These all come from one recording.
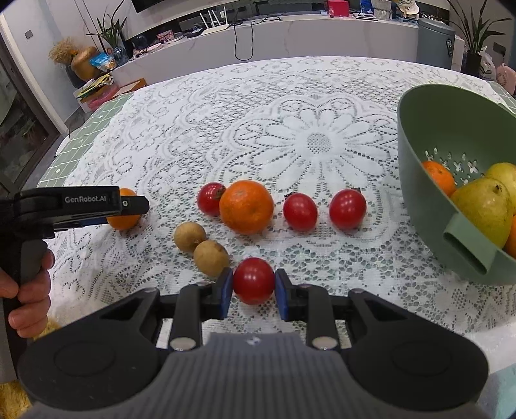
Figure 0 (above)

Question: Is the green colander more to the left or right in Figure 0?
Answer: Right.

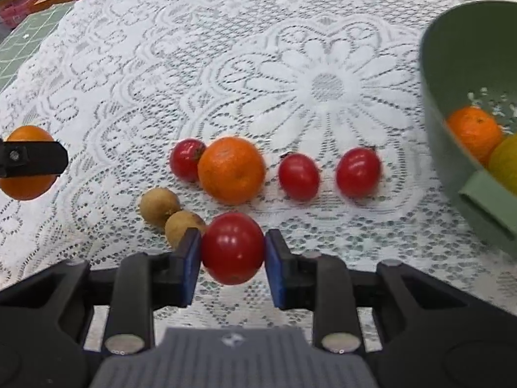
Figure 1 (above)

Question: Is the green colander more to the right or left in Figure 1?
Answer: Right.

